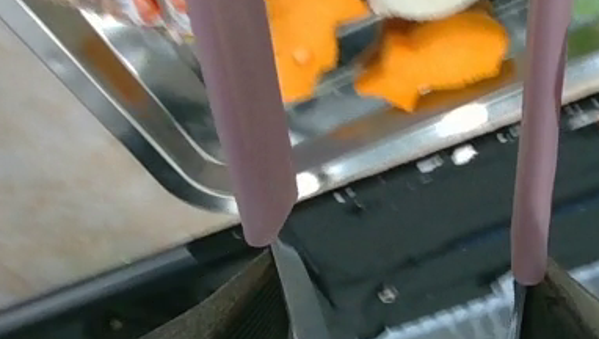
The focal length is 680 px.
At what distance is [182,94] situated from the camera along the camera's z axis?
29.3 centimetres

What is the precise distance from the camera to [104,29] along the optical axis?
10.65 inches

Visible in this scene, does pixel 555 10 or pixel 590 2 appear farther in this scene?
pixel 590 2

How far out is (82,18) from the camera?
0.872 feet

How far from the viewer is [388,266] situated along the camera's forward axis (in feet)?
1.197

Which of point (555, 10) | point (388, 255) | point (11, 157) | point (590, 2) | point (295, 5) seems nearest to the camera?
point (555, 10)

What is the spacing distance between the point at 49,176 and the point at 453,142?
18.3cm

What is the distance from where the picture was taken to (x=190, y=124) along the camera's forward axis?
30.3 cm

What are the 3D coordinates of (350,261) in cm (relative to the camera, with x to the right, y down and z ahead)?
(2.8, 4.9, 36.3)

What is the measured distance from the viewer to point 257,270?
130 mm

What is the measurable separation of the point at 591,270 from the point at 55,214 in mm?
287

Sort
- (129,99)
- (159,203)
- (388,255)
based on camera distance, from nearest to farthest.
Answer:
(129,99)
(159,203)
(388,255)

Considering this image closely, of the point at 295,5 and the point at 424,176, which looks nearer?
the point at 295,5

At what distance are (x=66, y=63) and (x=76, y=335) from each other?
0.550ft

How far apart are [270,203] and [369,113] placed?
0.595 ft

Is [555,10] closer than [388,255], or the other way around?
[555,10]

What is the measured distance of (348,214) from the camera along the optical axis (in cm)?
34.2

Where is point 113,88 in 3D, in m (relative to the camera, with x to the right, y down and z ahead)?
(-0.072, -0.032, 0.280)

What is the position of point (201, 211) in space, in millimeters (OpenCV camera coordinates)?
(-46, 20, 339)

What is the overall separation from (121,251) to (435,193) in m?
0.160

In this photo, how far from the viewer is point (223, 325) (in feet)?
0.332

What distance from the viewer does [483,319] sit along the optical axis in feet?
1.315

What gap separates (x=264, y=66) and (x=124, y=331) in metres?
0.273
